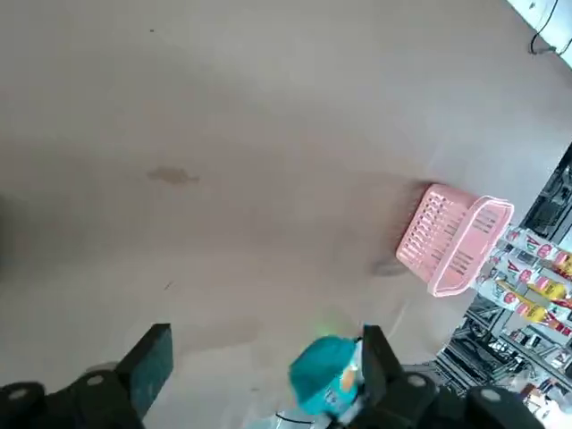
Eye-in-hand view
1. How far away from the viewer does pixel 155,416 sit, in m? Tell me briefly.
Maybe 0.742 metres.
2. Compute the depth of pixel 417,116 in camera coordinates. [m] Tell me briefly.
The camera is 0.739 metres from pixel 417,116.
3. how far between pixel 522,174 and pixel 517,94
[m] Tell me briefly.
It's about 0.350 metres.
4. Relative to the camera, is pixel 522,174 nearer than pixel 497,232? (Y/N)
N.
